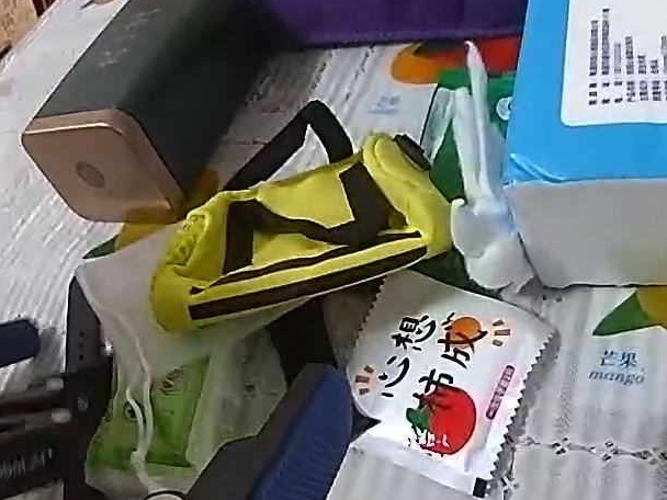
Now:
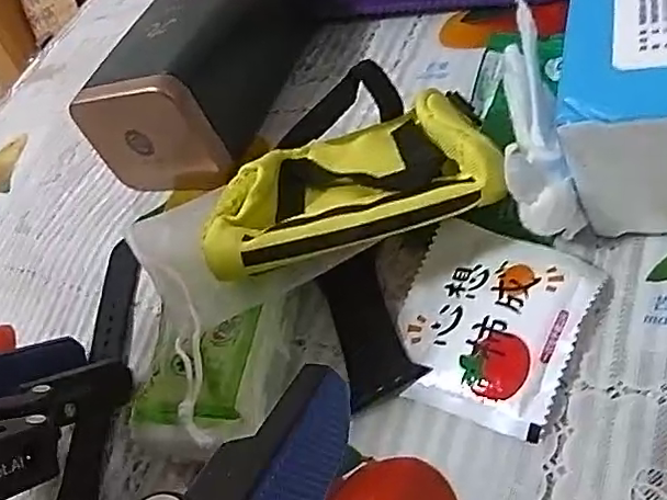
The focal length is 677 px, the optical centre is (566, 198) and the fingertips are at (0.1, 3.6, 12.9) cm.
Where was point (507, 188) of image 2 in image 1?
[453, 243]
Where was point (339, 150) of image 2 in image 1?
[288, 192]
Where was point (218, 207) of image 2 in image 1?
[167, 255]
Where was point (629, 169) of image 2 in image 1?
[576, 225]
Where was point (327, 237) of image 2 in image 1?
[273, 292]
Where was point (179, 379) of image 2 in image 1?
[130, 427]
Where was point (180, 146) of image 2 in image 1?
[131, 180]
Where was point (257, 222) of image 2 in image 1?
[204, 272]
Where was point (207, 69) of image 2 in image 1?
[158, 101]
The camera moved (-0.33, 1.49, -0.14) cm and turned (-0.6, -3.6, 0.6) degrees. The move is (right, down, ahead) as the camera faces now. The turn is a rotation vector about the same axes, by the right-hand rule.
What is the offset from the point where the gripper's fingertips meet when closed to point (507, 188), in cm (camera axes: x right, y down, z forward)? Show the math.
Same point in image 1: (453, 243)
Lens distortion: small
Corrected for the turn = (453, 243) rotated by (0.6, 3.6, -0.6) degrees = (497, 236)
Shift in y = 236 - 188 = 48 px
Pixels from centre = 236 - 198 = 38 px
Depth = (focal length * move down - pixels from centre * move ahead) / shift = (677 * 1.49 - 38 * (-0.14)) / 48 = (1008.73 - (-5.32)) / 48 = 1014.05 / 48 = 21.1 cm
Right of the camera = (x - centre x) * depth / focal length = (507 - 566) * 21.1 / 677 = -1.8 cm
Down from the camera = (y - centre y) * depth / focal length = (188 - 198) * 21.1 / 677 = -0.3 cm
Offset = (right, down, depth) - fingertips = (-1.8, -0.3, 21.1) - (0.1, 3.6, 12.9) = (-1.9, -3.9, 8.2) cm
Would the fingertips close on that exact spot? no
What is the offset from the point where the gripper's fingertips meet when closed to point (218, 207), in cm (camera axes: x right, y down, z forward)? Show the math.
Same point in image 1: (167, 255)
Lens distortion: too large to triangulate
Depth by eye ~ 20.3 cm
Right of the camera ~ -11.5 cm
Down from the camera ~ 0.3 cm
Offset = (right, down, depth) - fingertips = (-11.5, 0.3, 20.3) - (0.1, 3.6, 12.9) = (-11.6, -3.3, 7.4) cm
Would the fingertips close on that exact spot? no
